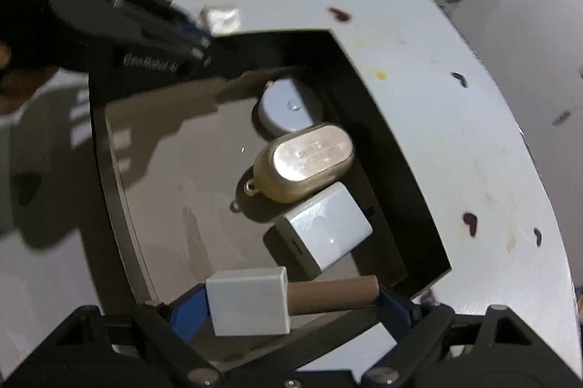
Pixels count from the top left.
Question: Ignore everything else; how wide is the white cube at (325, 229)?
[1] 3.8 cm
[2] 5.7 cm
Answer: 2

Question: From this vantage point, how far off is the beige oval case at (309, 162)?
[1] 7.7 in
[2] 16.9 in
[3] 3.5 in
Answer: 1

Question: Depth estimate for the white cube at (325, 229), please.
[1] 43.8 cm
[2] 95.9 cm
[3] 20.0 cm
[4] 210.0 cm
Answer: 3

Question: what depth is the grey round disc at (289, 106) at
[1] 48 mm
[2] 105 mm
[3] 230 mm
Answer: 3

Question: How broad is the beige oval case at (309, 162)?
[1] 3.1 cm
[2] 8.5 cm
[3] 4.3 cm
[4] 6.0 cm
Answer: 3

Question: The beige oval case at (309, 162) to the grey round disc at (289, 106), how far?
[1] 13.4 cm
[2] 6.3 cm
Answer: 2

